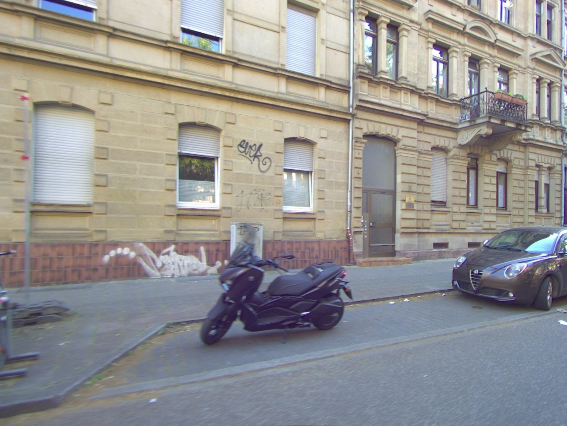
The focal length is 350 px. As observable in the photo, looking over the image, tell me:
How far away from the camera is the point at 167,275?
325 inches

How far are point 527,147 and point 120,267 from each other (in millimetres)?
16328

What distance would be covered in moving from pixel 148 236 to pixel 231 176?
2.49 meters

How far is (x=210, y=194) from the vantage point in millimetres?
9325

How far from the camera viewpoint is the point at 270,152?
9689 millimetres

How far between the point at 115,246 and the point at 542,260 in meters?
8.56

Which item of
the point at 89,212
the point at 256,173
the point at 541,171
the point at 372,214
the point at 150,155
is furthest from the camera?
the point at 541,171

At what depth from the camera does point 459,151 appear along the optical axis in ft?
42.8

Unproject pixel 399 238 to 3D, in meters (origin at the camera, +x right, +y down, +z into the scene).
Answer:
(3.89, 0.82, 11.50)

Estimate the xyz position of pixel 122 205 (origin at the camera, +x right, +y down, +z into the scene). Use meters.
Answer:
(-3.65, -0.17, 8.14)

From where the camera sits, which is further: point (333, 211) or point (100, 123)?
point (333, 211)

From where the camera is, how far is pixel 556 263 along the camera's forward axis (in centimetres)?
628

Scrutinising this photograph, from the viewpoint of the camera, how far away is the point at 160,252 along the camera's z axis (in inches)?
328

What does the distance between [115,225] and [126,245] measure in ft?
1.63

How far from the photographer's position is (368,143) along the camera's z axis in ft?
36.9

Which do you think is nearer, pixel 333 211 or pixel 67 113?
pixel 67 113

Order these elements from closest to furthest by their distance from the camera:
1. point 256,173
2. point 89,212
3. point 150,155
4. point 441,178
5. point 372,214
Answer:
point 89,212
point 150,155
point 256,173
point 372,214
point 441,178

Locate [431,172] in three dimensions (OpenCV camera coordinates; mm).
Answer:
(5523, -1451, 12711)

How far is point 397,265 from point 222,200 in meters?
5.35

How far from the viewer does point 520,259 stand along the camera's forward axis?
6.01 meters

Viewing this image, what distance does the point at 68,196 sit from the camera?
790 cm

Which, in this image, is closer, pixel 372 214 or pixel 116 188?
pixel 116 188

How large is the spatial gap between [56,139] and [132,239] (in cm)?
256
